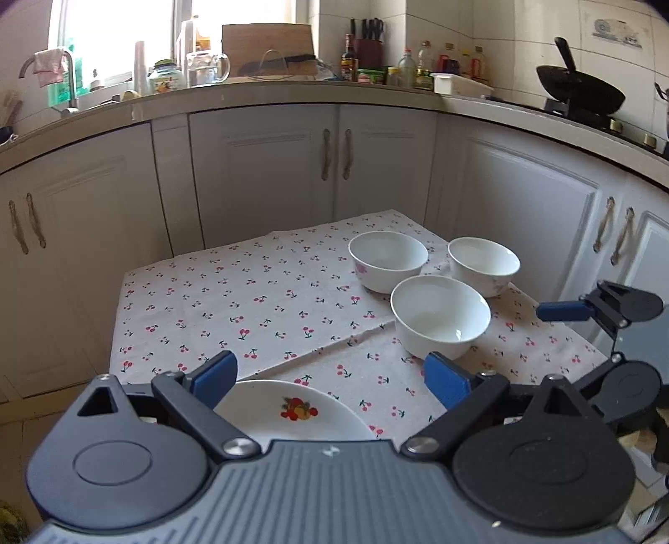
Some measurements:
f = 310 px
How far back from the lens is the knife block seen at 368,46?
101.6 cm
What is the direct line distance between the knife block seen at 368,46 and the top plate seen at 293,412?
134.0 cm
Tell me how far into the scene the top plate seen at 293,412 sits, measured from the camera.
23.7 cm
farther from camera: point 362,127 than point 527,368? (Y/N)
Y
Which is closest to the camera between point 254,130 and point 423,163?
point 254,130
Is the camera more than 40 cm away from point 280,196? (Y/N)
Y
